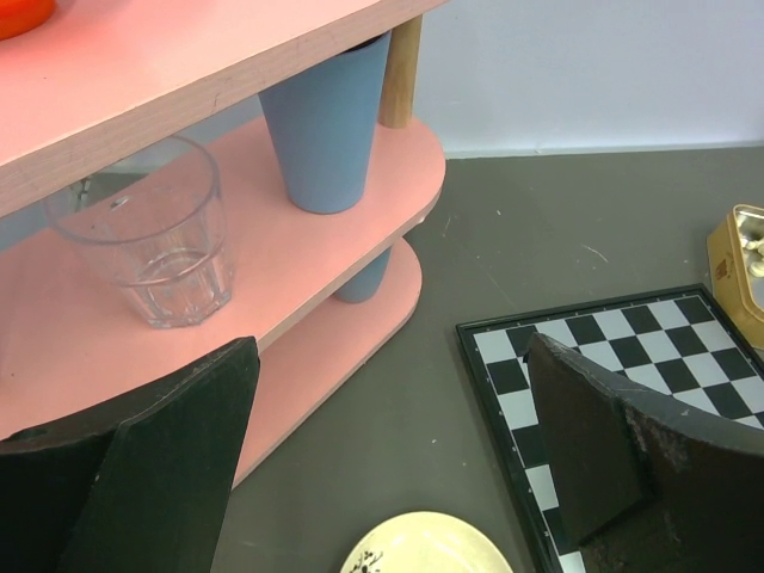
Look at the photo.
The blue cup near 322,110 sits 0.177 m from the gripper's fingertips.
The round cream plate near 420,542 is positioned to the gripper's right.
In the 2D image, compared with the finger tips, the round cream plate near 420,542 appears lower.
